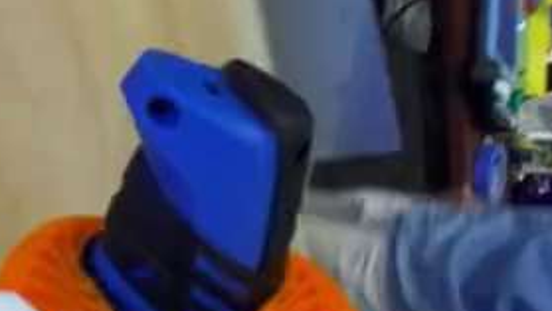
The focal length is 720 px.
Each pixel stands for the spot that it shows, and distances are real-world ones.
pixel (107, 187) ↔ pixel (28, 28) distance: 0.10 m
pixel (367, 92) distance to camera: 1.56 m
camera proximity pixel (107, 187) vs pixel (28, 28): pixel (28, 28)
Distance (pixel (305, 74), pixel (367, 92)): 0.13 m
